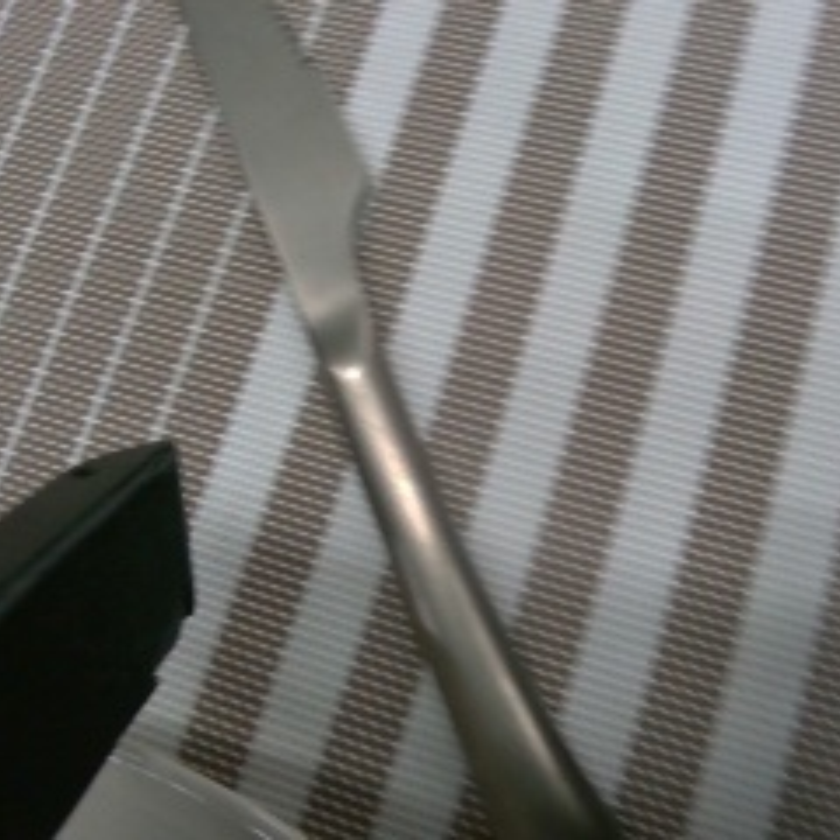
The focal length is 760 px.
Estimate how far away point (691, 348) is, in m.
0.13
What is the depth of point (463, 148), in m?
0.14
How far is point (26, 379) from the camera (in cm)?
13.5
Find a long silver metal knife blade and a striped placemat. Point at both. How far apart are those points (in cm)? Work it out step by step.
Long silver metal knife blade: pixel (306, 173), depth ≈ 13.8 cm
Striped placemat: pixel (792, 239), depth ≈ 12.8 cm
Offset in the image plane ≈ 8.6 cm
Depth offset = 13.8 - 12.8 = 1.0 cm
Straight-line distance = sqrt(offset in the image plane^2 + depth offset^2) = sqrt(8.6^2 + 1.0^2) = 8.7 cm
